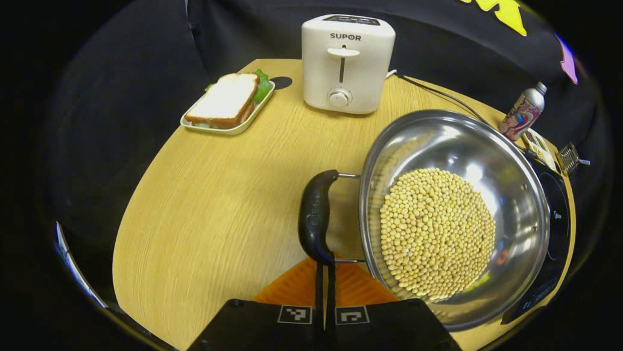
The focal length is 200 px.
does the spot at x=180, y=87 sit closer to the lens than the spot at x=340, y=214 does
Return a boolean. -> False
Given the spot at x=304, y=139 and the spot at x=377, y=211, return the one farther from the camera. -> The spot at x=304, y=139.
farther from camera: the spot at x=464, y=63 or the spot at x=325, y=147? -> The spot at x=464, y=63.
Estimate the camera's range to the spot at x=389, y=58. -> 19.3 cm.
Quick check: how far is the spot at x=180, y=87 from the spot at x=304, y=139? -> 61.0 cm.
